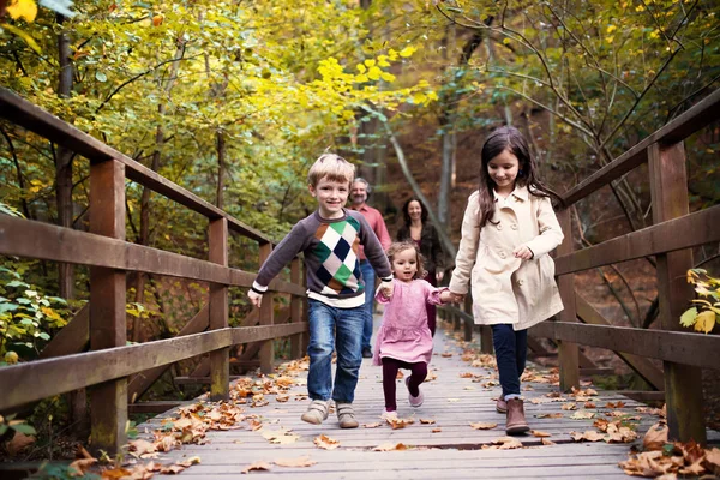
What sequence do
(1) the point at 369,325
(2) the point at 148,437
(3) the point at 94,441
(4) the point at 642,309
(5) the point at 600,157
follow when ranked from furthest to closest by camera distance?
1. (4) the point at 642,309
2. (1) the point at 369,325
3. (5) the point at 600,157
4. (2) the point at 148,437
5. (3) the point at 94,441

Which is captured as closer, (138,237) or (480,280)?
(480,280)

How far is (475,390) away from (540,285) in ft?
6.04

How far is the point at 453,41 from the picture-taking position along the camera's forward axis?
386 inches

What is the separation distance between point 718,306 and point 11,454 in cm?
435

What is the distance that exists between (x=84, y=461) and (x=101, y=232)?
38.6 inches

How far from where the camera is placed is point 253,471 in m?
3.02

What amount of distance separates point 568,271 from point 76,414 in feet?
13.3

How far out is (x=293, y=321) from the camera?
882 cm

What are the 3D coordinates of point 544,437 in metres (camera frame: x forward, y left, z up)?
(3.64, -0.97, -1.04)

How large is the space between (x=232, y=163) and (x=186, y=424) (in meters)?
7.04

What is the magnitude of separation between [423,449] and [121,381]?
57.3 inches

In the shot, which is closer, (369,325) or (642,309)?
(369,325)

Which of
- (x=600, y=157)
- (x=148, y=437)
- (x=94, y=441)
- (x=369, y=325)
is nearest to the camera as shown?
(x=94, y=441)

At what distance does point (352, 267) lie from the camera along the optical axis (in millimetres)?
4285

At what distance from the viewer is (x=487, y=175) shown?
166 inches

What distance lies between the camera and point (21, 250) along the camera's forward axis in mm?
2283

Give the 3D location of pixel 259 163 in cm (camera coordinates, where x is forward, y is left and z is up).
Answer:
(1056, 153, 116)

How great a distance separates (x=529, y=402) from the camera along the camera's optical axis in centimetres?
494

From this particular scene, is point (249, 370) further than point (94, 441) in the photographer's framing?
Yes

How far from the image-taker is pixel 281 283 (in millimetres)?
7199

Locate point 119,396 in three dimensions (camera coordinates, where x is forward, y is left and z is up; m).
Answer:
(3.06, 1.06, -0.69)

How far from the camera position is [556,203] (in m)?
5.41
